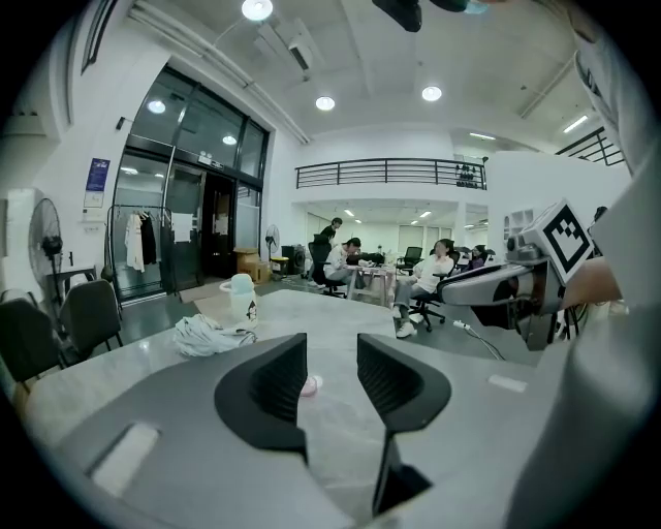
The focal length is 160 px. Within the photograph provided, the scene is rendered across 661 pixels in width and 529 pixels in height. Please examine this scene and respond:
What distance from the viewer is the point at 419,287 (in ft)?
5.93

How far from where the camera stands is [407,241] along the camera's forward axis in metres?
5.87

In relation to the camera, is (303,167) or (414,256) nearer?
(414,256)

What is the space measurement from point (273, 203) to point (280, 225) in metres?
0.71

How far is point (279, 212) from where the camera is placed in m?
4.41

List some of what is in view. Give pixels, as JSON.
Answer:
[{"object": "pink disc", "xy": [307, 385]}]

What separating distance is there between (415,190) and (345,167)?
220.1 cm

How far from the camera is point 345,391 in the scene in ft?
0.87

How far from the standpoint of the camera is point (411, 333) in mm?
1648

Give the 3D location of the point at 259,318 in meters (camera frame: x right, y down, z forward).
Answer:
(-0.277, 0.225, 0.537)

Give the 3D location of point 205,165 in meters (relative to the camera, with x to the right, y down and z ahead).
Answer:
(-2.581, -1.899, 2.324)

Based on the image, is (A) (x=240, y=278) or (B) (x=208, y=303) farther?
(B) (x=208, y=303)

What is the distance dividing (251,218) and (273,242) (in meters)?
0.89

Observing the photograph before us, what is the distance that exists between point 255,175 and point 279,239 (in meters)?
1.99

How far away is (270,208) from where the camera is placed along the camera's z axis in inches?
159.17

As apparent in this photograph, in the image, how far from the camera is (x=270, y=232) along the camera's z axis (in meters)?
3.96

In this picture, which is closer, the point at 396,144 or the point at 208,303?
the point at 208,303

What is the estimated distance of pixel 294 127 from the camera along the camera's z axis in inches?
152.55
